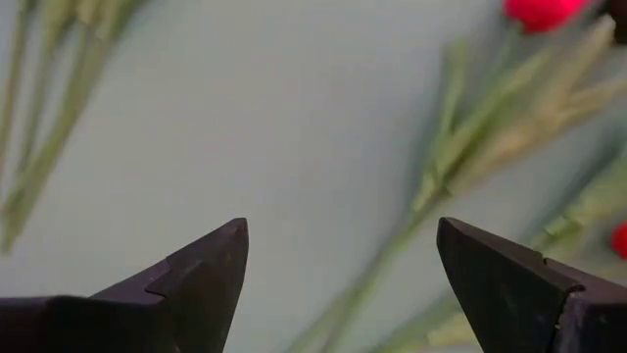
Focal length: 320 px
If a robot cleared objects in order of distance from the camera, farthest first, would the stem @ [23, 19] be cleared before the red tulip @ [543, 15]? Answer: yes
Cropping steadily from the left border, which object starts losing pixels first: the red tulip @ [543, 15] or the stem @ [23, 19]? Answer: the stem
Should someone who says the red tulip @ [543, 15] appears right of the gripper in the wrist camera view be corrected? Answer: no
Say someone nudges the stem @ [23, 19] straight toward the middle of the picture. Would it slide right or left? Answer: right
